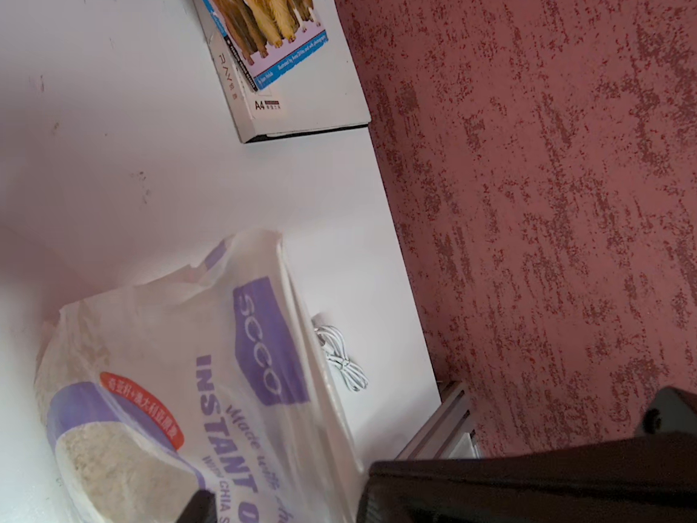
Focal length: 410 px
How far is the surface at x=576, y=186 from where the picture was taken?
0.514 m
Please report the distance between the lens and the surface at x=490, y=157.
0.556 m
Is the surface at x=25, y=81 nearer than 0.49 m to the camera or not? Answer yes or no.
yes
